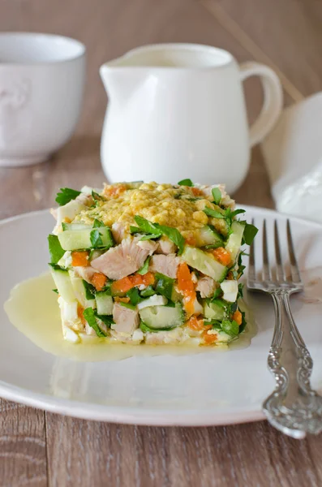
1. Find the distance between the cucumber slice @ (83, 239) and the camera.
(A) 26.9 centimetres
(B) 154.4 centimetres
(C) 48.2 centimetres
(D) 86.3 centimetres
(C)
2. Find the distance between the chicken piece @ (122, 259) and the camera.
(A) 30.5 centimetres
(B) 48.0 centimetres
(B)
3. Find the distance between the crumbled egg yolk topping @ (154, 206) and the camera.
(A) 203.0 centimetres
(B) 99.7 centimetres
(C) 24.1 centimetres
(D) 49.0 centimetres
(D)
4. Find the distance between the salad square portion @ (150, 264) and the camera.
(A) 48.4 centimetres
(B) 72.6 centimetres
(A)
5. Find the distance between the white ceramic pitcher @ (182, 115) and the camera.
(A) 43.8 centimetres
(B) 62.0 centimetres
(B)
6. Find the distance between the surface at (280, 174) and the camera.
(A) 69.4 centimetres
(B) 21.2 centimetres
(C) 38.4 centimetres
(A)
